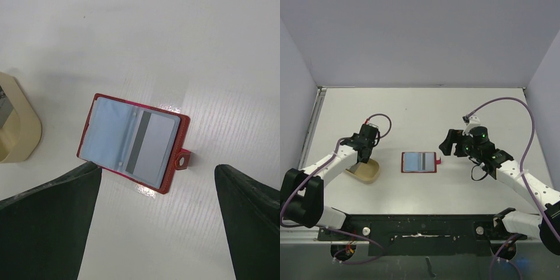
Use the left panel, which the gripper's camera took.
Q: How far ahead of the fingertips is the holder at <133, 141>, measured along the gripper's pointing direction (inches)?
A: About 4.6 inches
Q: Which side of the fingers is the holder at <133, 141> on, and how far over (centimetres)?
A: 3.5 centimetres to the left
